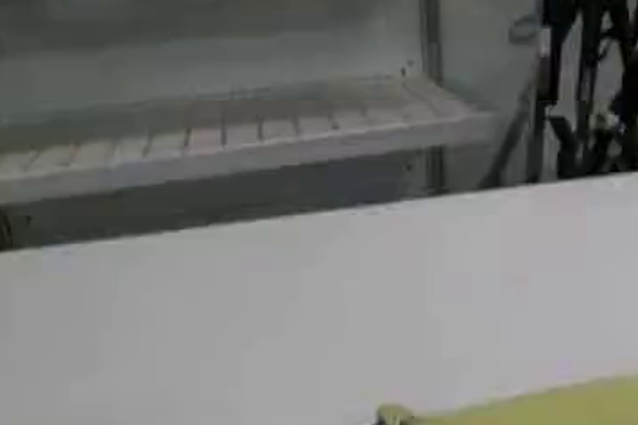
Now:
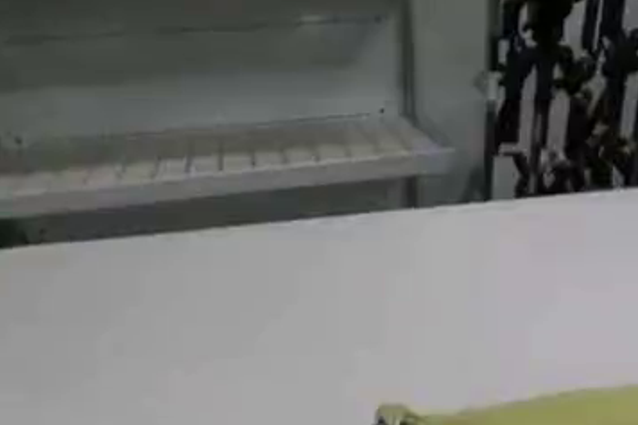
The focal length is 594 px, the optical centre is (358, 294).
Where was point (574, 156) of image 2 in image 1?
[628, 119]
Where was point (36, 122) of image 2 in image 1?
[16, 94]
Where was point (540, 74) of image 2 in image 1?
[586, 23]
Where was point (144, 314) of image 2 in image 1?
[119, 363]
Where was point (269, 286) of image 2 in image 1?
[293, 313]
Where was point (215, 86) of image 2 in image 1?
[216, 48]
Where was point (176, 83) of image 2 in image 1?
[171, 45]
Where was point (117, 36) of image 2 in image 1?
out of view
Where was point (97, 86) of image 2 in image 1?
[82, 51]
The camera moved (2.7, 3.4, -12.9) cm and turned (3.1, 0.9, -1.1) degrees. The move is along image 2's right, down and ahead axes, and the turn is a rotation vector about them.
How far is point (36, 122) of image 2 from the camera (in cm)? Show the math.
Match in image 1: (16, 94)
Lens distortion: small
With the camera's turn undone = (16, 94) rotated by (-3.1, -0.9, 1.1) degrees = (13, 121)
Disparity in x = 13 - 36 = -23 px
Pixels from centre = 13 - 358 = -345 px
Depth = (focal length × move right - pixels from centre × move ahead) / disparity = (594 × 2.7 - (-345) × (-12.9)) / (-23) = (1603.8 - 4450.5) / (-23) = -2846.7 / (-23) = 123.8 cm
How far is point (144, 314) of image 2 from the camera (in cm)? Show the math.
Match in image 1: (119, 363)
Lens distortion: small
With the camera's turn undone = (119, 363) rotated by (-3.1, -0.9, 1.1) degrees = (105, 392)
Disparity in y = 392 - 314 = 78 px
Pixels from centre = 392 - 294 = 98 px
Depth = (focal length × move down - pixels from centre × move ahead) / disparity = (594 × 3.4 - 98 × (-12.9)) / 78 = (2019.6 - (-1264.2)) / 78 = 3283.8 / 78 = 42.1 cm
